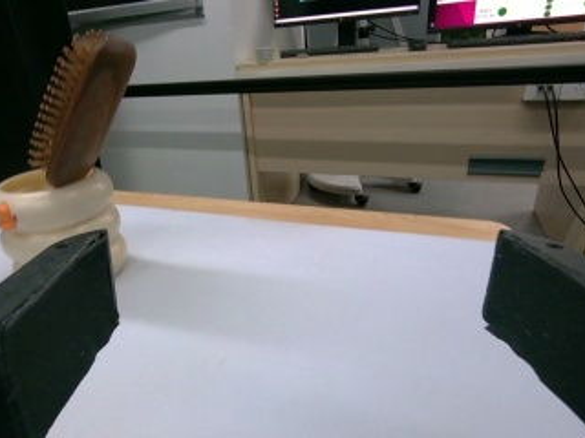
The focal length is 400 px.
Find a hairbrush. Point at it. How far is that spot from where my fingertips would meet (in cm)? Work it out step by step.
Where the fingertips would meet: pixel (293, 249), depth ≈ 11.2 cm
Hairbrush: pixel (94, 62), depth ≈ 27.5 cm
Ahead = object depth - fingertip depth = 27.5 - 11.2 = 16.3 cm
Right of the fingertips ≈ -12.5 cm
Down from the fingertips ≈ -11.8 cm
Straight-line distance = √(ahead² + right² + down²) = √(16.3² + (-12.5)² + (-11.8)²) = 23.7 cm
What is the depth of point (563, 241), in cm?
139.3
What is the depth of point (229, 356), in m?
0.277
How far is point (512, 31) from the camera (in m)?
1.411
